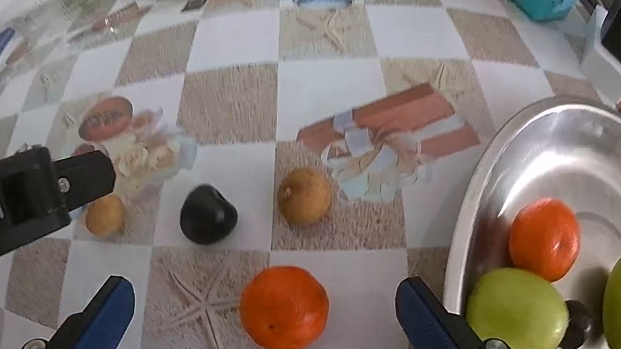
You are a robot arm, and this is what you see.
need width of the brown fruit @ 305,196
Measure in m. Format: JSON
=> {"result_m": 0.025}
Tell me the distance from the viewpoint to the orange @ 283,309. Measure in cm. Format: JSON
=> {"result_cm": 11.5}
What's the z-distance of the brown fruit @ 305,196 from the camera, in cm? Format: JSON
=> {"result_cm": 13.9}
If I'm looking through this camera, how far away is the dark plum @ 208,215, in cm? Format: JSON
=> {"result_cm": 14.8}
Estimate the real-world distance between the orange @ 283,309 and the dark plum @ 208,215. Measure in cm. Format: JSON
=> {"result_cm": 5.7}
